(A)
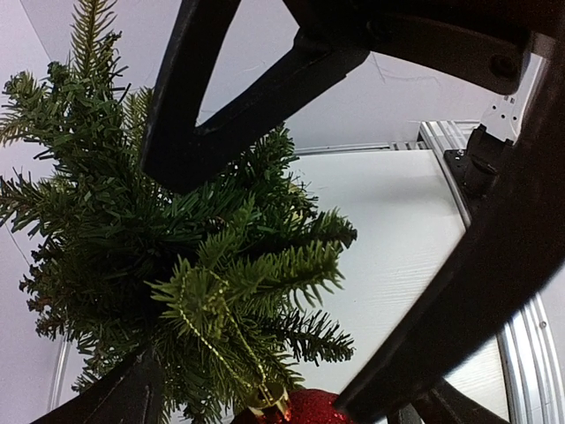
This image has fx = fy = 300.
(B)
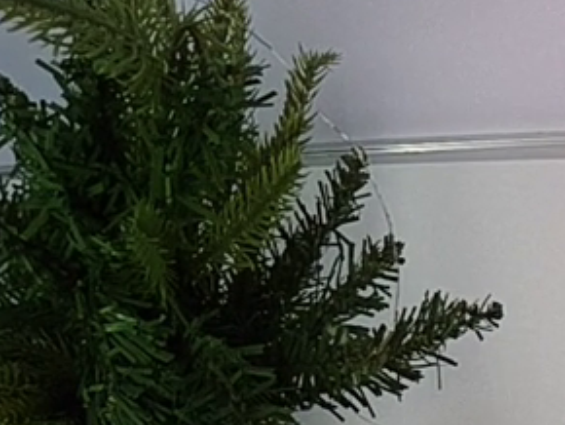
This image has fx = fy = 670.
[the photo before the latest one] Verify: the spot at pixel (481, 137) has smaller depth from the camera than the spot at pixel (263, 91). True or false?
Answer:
False.
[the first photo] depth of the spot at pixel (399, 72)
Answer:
50.6 cm.
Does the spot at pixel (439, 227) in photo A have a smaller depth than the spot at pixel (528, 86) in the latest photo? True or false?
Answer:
True.
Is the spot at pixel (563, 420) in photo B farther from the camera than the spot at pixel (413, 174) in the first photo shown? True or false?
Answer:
False.
